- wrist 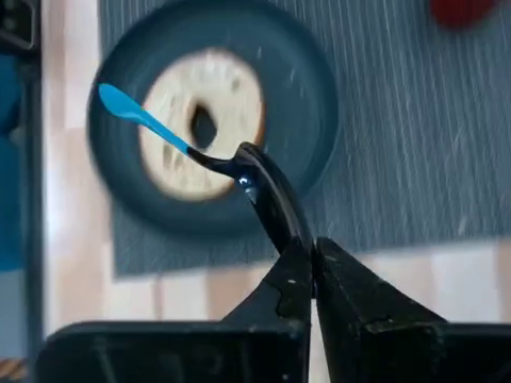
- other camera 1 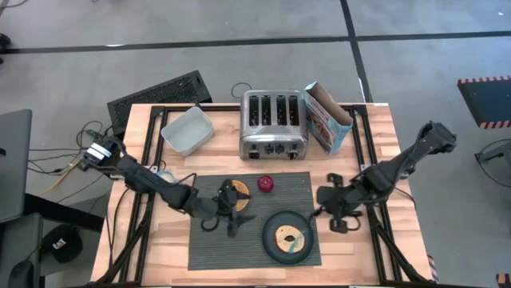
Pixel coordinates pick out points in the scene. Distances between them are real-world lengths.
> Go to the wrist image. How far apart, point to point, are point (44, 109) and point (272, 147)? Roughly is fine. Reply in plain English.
Measured point to point, point (44, 109) and point (272, 147) are 21 cm apart.
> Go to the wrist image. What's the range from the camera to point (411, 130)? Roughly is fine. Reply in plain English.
In camera coordinates, point (411, 130) has a depth of 25 cm.
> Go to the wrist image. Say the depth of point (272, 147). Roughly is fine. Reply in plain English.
From where the picture was taken, point (272, 147) is about 26 cm away.
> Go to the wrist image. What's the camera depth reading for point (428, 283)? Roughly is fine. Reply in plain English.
The distance between the camera and point (428, 283) comes out to 24 cm.
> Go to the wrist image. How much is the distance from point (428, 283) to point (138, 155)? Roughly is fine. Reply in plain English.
The estimated distance from point (138, 155) to point (428, 283) is 24 cm.
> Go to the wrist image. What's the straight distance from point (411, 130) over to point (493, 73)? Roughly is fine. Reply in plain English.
The estimated distance from point (493, 73) to point (411, 130) is 7 cm.
